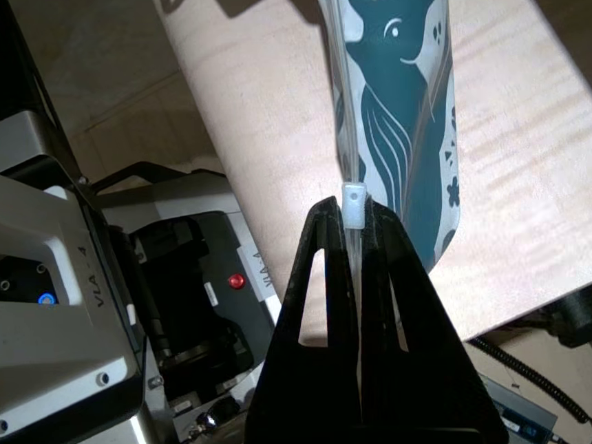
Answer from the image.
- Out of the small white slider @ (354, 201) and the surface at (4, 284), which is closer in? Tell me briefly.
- I'd say the small white slider @ (354, 201).
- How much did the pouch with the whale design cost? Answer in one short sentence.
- I can't tell its price from the photo.
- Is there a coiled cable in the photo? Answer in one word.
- Yes
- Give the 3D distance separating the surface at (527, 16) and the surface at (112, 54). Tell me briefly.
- About 1201 mm apart.
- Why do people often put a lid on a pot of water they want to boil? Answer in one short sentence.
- A lid traps heat so the water boils faster.
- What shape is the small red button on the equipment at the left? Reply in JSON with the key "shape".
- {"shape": "round"}
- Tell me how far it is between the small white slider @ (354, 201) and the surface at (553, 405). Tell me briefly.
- I get 1011 mm.
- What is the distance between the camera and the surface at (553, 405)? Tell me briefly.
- Its depth is about 889 mm.
